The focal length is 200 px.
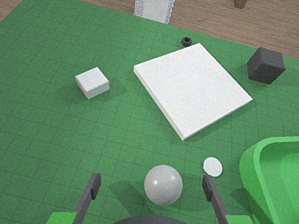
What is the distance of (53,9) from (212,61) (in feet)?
0.757

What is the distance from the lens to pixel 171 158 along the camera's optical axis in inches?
7.51

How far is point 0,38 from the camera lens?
0.779 ft

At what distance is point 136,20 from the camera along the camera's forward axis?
29.0 cm

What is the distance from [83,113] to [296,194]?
22.3cm

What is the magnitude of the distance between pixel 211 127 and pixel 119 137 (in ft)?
0.331

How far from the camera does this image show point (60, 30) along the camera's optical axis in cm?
25.8

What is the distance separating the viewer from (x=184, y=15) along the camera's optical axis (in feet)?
6.217

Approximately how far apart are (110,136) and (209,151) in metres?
0.101

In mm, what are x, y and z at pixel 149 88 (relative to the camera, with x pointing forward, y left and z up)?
(220, 0, 26)

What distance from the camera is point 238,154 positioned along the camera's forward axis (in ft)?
0.666

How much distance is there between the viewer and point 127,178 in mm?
176

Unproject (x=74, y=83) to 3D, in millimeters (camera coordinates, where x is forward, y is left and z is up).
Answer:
(220, 84, 32)

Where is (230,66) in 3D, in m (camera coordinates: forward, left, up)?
(0.269, -0.111, 0.063)

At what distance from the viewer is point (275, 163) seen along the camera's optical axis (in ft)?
0.656

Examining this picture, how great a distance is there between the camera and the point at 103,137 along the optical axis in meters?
0.192
